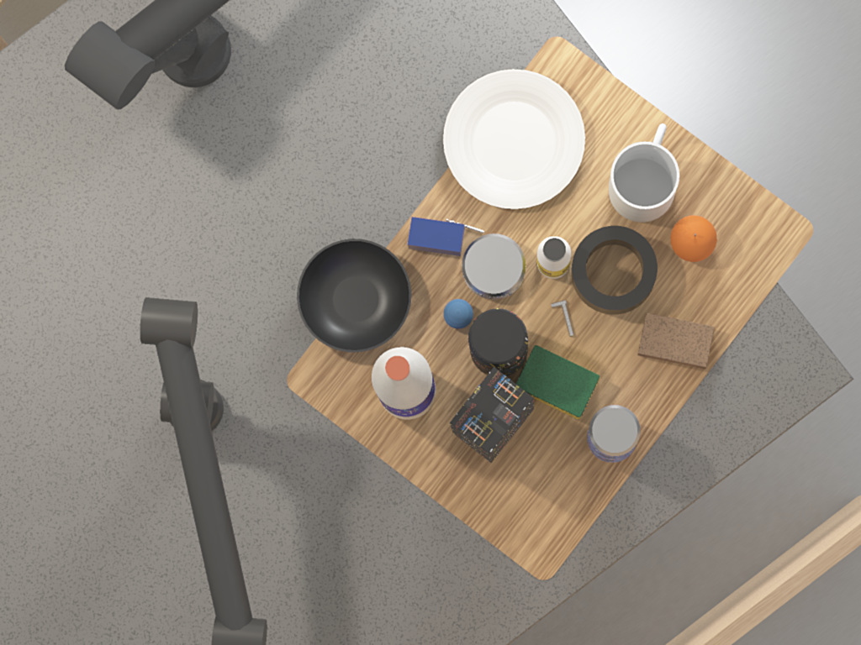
Input: Measure how far pixel (734,7) and the block at (435,236) are from each other. (in meters) A rough figure will do.
Output: 1.1
Input: the depth at the bottle at (553,257) in meters? A rough figure will do.
Output: 3.7
Input: Tell me the distance from the viewpoint to the sponge at (557,382). (in meters) A rough figure will do.
Output: 3.8
Input: depth of the block at (435,236)
(in meters) A rough figure will do.
Output: 3.8
Input: From where this photo was taken, how far away is the bowl at (354,295) in meters? A rough figure will do.
Output: 3.8
Input: What is the Euclidean distance between the bowl at (354,295) and the sponge at (557,382) in meters? A rough figure will do.
Output: 0.3
Input: I want to know how far the bottle at (553,257) is from pixel (511,243). (in meters) A rough figure will do.
Output: 0.1
Input: From the camera's point of view, is pixel (735,153) or pixel (511,243) farther away?
Output: pixel (735,153)
